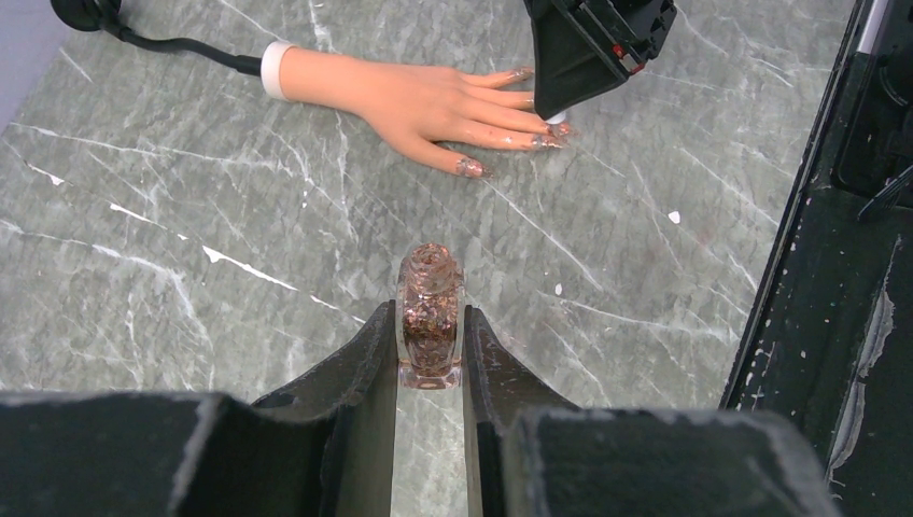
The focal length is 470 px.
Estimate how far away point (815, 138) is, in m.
0.359
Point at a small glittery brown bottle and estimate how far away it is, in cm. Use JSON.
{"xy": [429, 293], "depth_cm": 13.5}
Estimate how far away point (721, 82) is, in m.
0.380
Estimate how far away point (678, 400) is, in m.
0.331
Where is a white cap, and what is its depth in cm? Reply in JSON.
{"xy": [277, 47], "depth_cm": 39.2}
